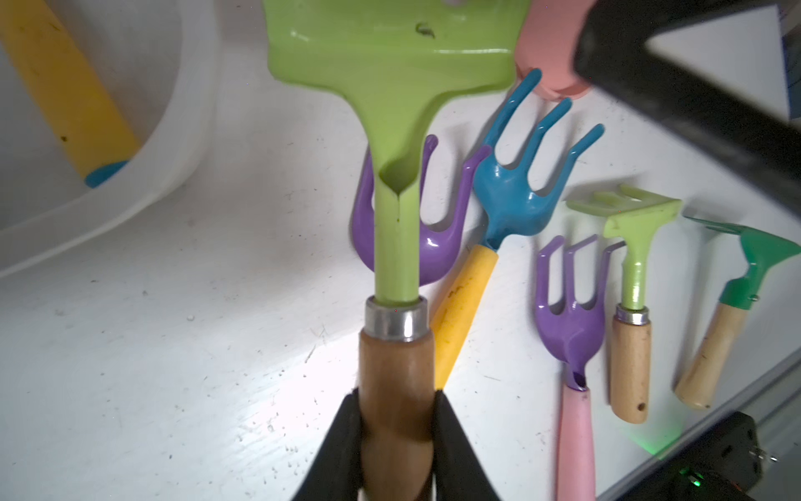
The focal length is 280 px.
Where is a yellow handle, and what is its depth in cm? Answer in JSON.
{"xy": [452, 320], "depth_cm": 17.1}
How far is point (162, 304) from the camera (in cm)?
14.9
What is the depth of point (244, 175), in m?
0.156
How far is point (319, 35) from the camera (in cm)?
7.6
